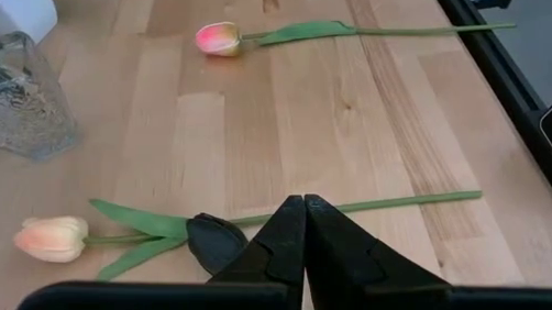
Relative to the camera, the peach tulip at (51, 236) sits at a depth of 24.4 centimeters.
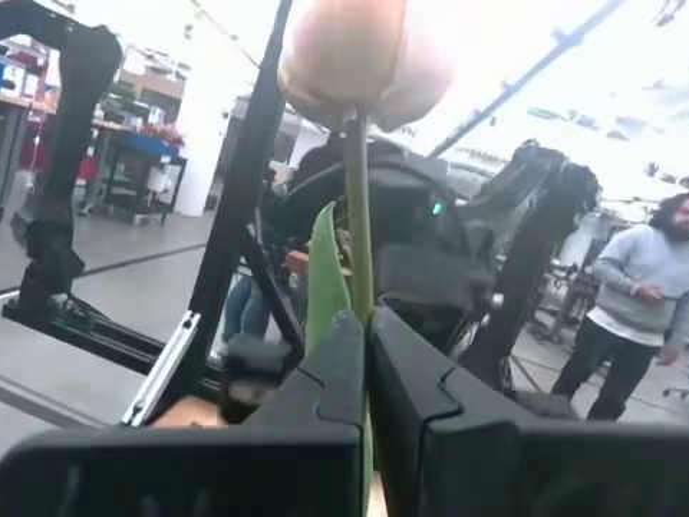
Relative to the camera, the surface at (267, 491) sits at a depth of 3.4 centimeters.
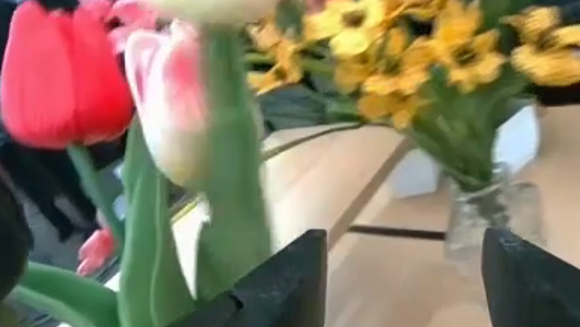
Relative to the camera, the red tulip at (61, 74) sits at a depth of 14.7 centimeters.
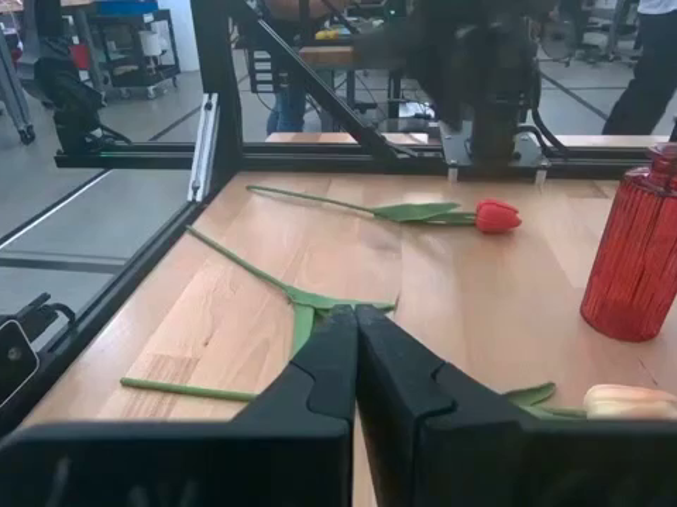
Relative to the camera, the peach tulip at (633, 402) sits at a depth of 24.9 centimeters.
